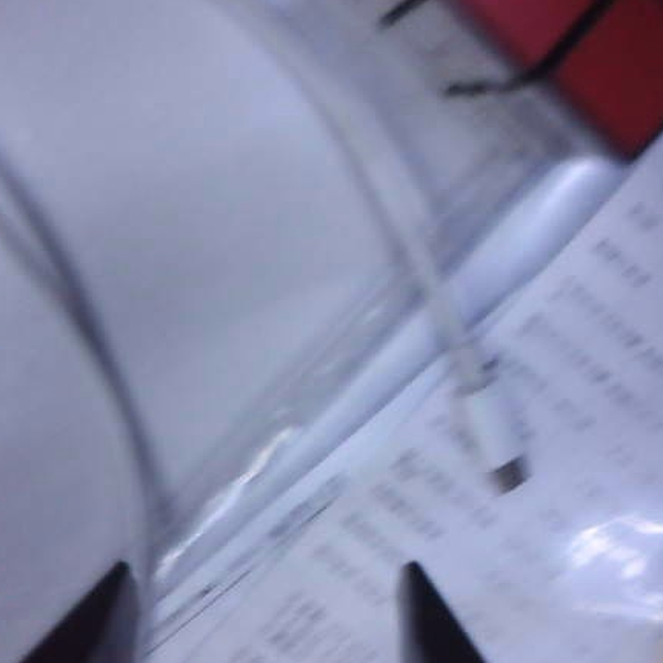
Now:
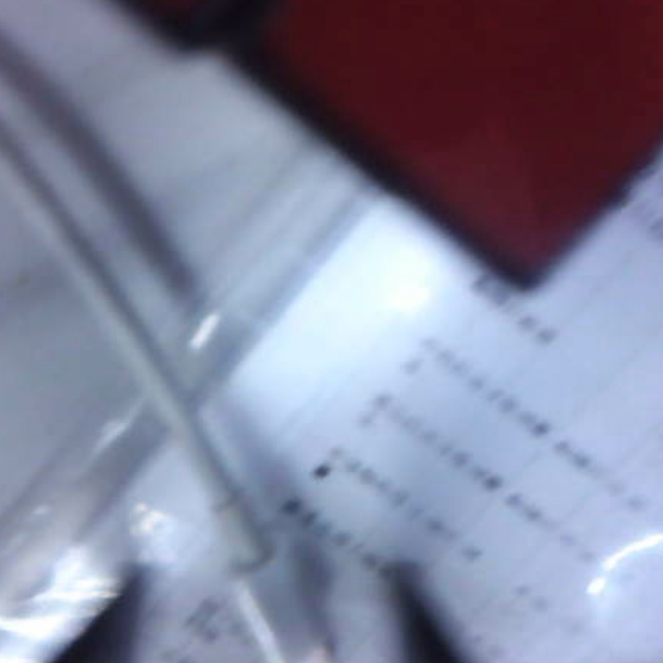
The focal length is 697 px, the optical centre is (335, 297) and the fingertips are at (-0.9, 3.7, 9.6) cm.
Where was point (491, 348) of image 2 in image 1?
[607, 287]
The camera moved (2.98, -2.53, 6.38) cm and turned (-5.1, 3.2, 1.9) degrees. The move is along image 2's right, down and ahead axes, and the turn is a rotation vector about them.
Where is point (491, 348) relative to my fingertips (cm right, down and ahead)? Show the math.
Match in image 1: (607, 287)
Lens distortion: small
With the camera's turn undone = (607, 287) rotated by (5.1, -3.2, -1.9) degrees = (563, 217)
Shift in y = 217 - 348 = -131 px
Pixels from centre = 217 - 297 = -80 px
Depth = (focal length * move down - pixels from centre * move ahead) / shift = (697 * (-2.53) - (-80) * 6.38) / (-131) = (-1763.41 - (-510.4)) / (-131) = -1253.01 / (-131) = 9.6 cm
Right of the camera = (x - centre x) * depth / focal length = (491 - 335) * 9.6 / 697 = 2.1 cm
Down from the camera = (y - centre y) * depth / focal length = (348 - 297) * 9.6 / 697 = 0.7 cm
From the fingertips = (right, down, depth) - fingertips = (2.1, 0.7, 9.6) - (-0.9, 3.7, 9.6) = (3.0, -3.0, 0.0) cm
Is that point where the fingertips would close? no
